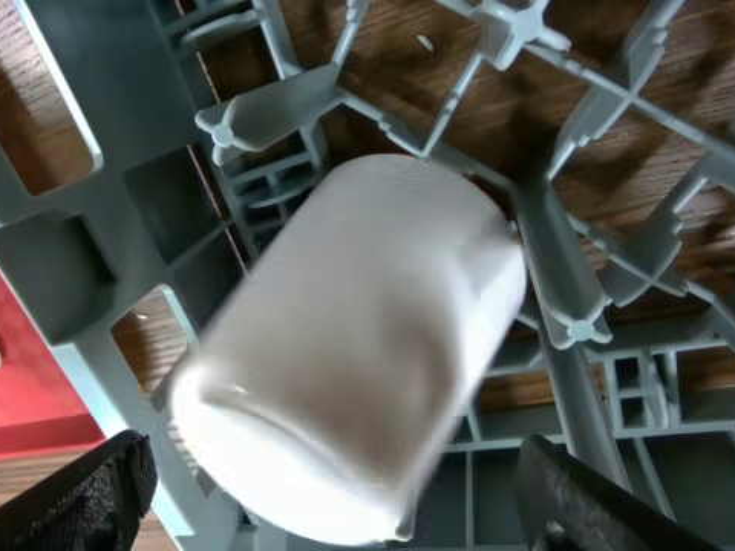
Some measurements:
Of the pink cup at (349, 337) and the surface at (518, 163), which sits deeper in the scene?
The surface at (518, 163)

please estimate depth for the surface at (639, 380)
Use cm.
18.6 cm

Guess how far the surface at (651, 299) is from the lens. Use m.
0.182 m

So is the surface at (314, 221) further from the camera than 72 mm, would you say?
Yes

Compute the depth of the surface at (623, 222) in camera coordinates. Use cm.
17.7 cm

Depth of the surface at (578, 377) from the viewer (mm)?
151 mm

